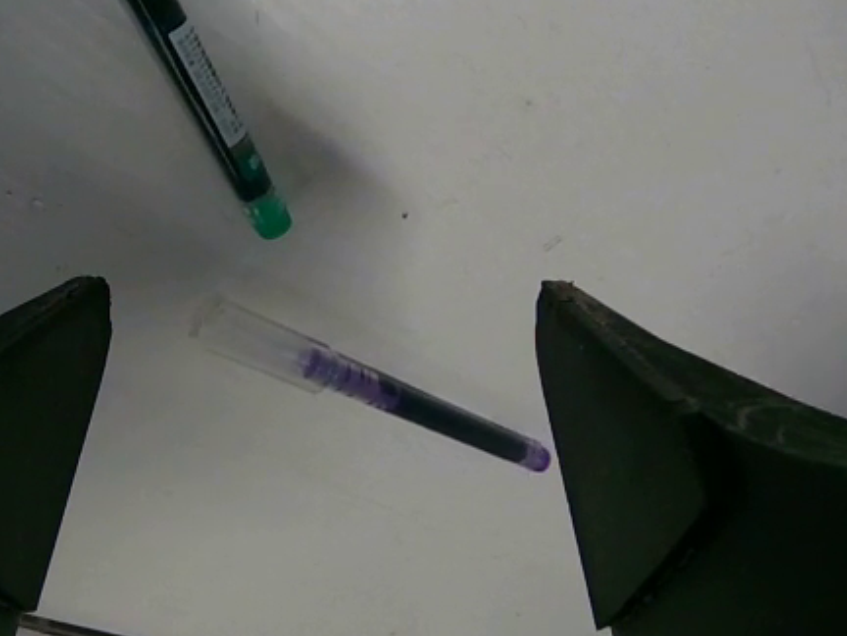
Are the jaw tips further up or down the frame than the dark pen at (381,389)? up
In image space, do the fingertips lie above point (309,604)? yes
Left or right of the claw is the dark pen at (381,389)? right
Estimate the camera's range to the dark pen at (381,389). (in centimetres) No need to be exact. 23 centimeters
